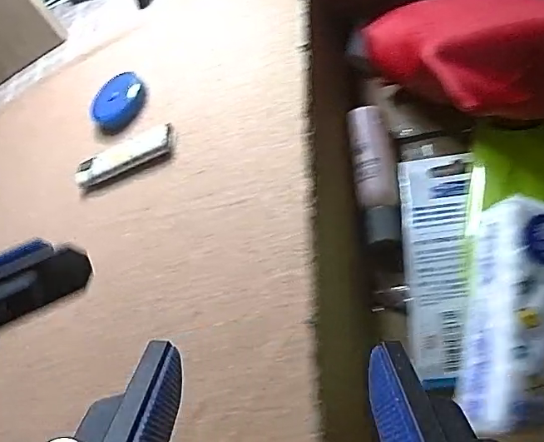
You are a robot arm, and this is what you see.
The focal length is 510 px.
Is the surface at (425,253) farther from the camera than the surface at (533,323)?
yes
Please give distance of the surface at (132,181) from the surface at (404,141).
approximately 19.1 cm
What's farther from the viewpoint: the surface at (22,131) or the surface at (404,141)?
the surface at (22,131)
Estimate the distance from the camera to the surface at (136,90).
approximately 37.6 cm
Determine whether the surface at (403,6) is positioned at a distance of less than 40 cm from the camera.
yes
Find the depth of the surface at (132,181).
approximately 35.1 cm
